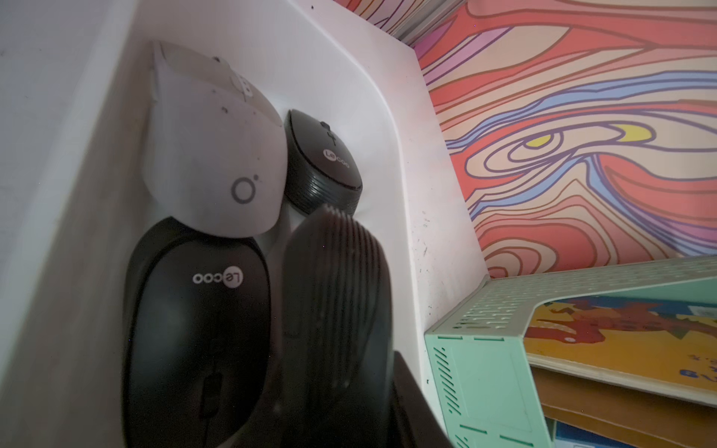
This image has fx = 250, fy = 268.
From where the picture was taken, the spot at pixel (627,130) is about 36 cm away.
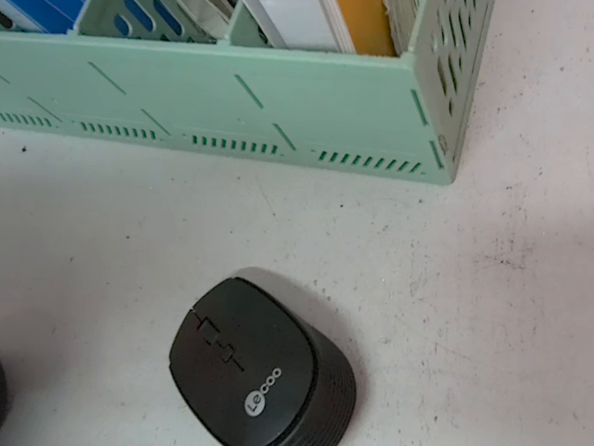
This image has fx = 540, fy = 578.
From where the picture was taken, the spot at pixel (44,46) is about 29 cm away.
